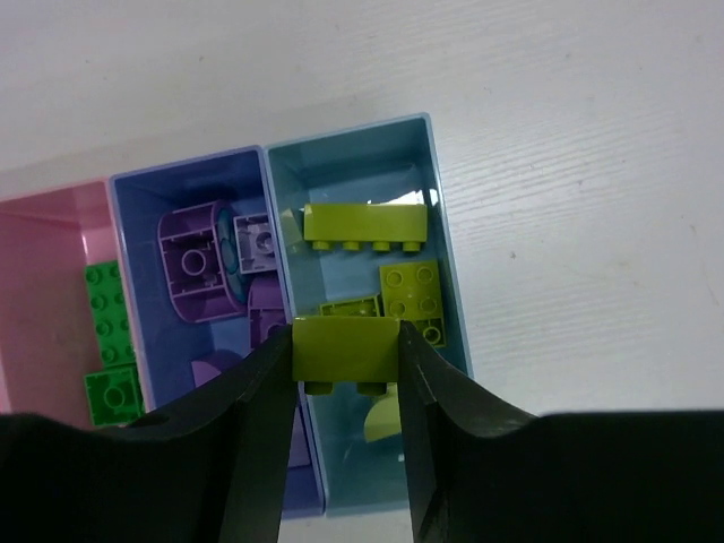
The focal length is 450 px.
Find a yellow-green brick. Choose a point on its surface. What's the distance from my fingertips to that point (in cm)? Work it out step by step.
Where the fingertips would meet: pixel (348, 332), depth ~ 14.9 cm
Yellow-green brick: pixel (345, 345), depth ~ 13.7 cm
Ahead = object depth - fingertip depth = 13.7 - 14.9 = -1.2 cm
Right of the fingertips ~ -0.1 cm
Down from the fingertips ~ 0.2 cm
Distance = sqrt(ahead**2 + right**2 + down**2) = sqrt((-1.2)**2 + (-0.1)**2 + 0.2**2) = 1.2 cm
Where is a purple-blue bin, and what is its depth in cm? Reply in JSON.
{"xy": [125, 226], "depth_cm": 20.1}
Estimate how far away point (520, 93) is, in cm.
25.6
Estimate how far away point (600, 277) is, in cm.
25.3
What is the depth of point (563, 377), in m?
0.256
